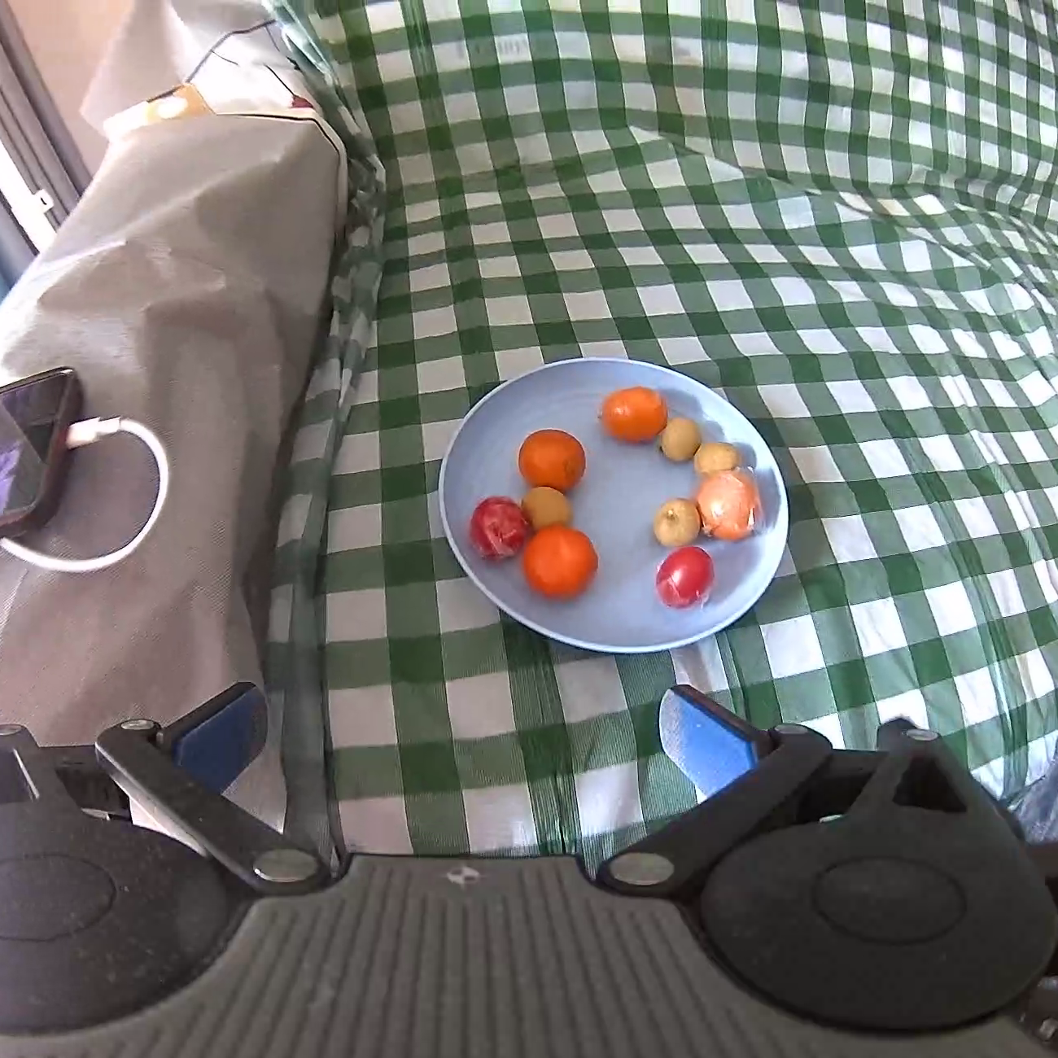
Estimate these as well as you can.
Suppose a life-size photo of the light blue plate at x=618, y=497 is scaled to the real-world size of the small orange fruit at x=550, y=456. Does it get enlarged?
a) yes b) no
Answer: b
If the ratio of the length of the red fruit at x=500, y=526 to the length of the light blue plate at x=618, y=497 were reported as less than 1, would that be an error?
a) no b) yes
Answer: a
